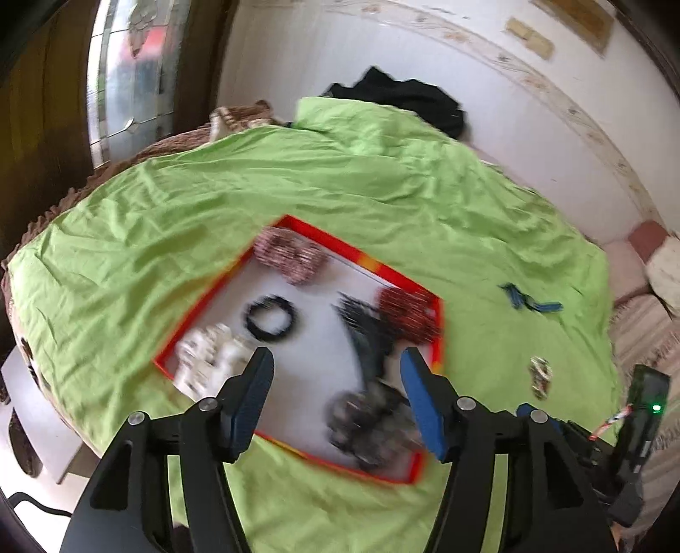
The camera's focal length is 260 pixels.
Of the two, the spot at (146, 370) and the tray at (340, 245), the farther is the tray at (340, 245).
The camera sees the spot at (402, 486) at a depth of 0.196 metres.
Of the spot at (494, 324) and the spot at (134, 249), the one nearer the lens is the spot at (134, 249).
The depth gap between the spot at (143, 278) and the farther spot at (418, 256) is 0.227 metres.
